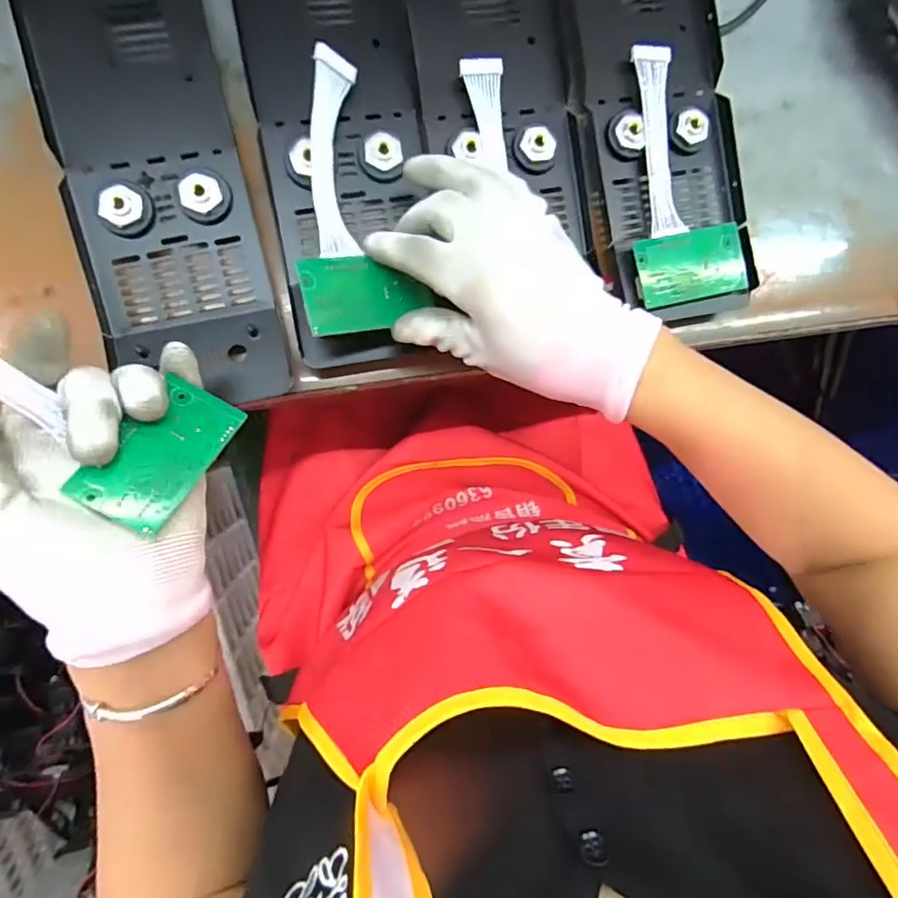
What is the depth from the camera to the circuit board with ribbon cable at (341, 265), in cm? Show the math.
Edges: (315, 44), (408, 312)
Actual span parallel to the image plane ≈ 16.2 cm
Span in pixels = √((408 − 315)² + (312 − 44)²) = 284 px
Focal length ≈ 530 px
Depth = focal length × actual span / span in pixels = 530 × 16.2 / 284 = 30.2 cm
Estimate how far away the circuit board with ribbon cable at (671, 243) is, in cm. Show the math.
Edges: (655, 46), (696, 301)
Actual span parallel to the image plane ≈ 17.0 cm
Span in pixels = √((696 − 655)² + (301 − 46)²) = 258 px
Depth = focal length × actual span / span in pixels = 530 × 17.0 / 258 = 34.9 cm
